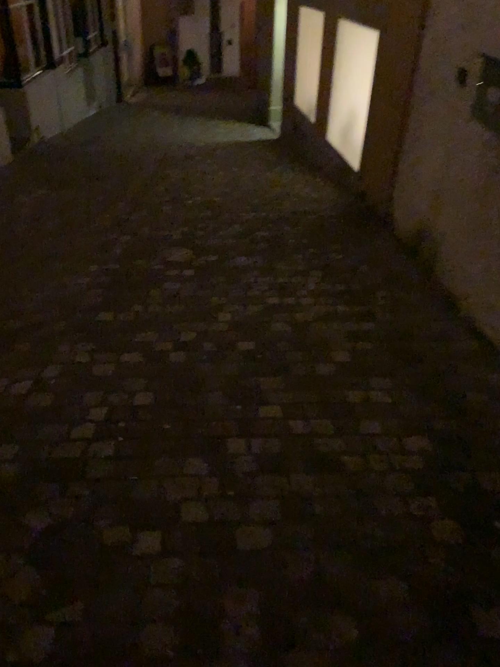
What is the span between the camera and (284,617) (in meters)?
1.36

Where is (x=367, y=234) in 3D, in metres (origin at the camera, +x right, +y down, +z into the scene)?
(0.87, -0.68, 4.07)

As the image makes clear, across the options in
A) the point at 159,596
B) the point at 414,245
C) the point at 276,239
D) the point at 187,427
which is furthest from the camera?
the point at 276,239

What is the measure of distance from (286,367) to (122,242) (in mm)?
1903

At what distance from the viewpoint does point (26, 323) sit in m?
2.70

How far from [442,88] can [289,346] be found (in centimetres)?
188

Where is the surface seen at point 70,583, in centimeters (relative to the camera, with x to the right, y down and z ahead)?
(-45, 65, 140)

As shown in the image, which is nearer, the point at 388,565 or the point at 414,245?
the point at 388,565

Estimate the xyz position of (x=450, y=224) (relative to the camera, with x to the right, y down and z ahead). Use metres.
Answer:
(1.05, -0.53, 2.87)

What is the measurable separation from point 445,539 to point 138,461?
0.97 m

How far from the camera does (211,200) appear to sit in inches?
189

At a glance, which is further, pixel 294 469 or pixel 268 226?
pixel 268 226

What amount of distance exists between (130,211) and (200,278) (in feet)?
4.98

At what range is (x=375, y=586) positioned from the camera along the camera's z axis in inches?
55.2

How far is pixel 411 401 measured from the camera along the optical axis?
7.11ft

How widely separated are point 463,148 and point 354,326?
3.49 ft

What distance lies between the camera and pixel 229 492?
1706 mm

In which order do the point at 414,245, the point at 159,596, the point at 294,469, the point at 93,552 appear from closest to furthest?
the point at 159,596, the point at 93,552, the point at 294,469, the point at 414,245

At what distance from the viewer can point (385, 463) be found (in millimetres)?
1842

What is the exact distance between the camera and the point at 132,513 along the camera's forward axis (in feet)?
5.31

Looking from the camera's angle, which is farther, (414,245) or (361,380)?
(414,245)

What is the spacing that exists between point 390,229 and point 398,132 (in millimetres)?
814

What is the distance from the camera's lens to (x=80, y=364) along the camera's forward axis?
236cm
